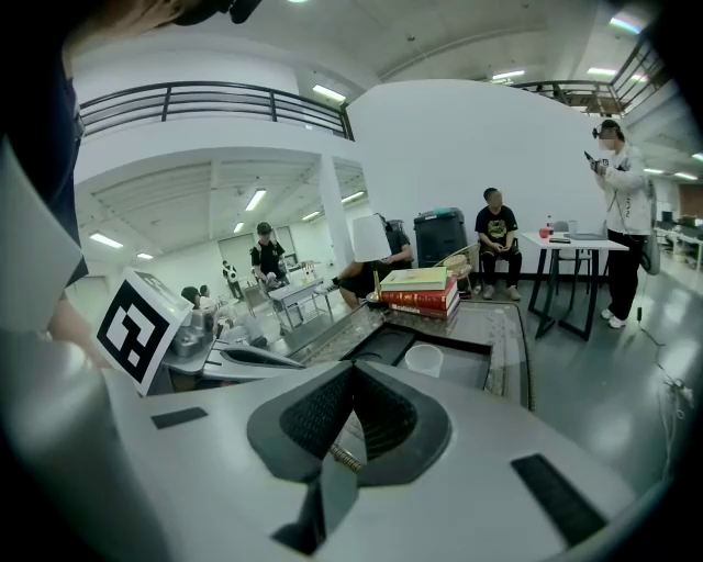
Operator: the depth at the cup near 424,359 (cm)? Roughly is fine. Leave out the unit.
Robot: 29
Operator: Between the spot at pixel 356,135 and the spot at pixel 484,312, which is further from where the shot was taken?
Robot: spot at pixel 356,135
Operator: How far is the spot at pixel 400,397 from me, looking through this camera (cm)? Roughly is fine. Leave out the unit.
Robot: 6
